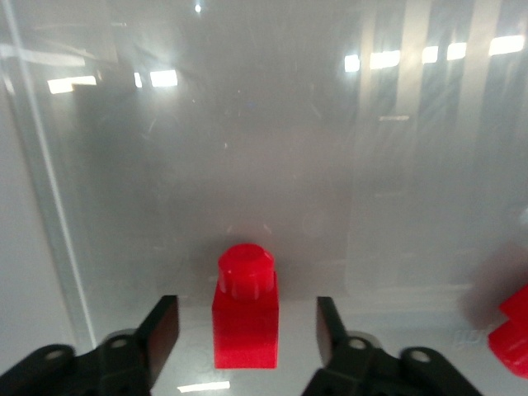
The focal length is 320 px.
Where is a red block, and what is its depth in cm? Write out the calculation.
Position in the image: (246, 296)
Opposite edges: (245, 244), (245, 368)
Size in the image = 368 - 244 = 124 px
Actual size ≈ 5.9 cm
Depth = focal length × actual size / size in the image = 320 × 5.9 / 124 = 15.2 cm
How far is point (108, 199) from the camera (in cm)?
16.2
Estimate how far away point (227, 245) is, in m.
0.172
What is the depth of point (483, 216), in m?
0.167
